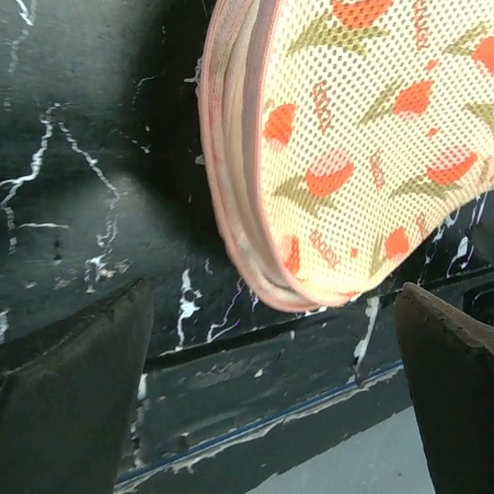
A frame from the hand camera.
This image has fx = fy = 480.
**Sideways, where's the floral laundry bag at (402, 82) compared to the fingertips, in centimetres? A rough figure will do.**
right by 5 centimetres

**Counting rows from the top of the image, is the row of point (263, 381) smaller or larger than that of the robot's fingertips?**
larger

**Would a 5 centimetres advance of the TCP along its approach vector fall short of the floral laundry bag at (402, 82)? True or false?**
true

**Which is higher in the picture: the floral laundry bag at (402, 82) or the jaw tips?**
the floral laundry bag at (402, 82)

